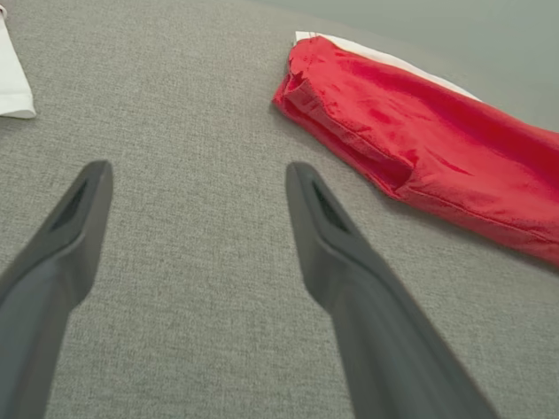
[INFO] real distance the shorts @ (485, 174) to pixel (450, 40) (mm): 627
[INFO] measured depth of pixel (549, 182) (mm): 304
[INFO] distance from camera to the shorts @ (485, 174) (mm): 296
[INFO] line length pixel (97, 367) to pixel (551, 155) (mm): 287
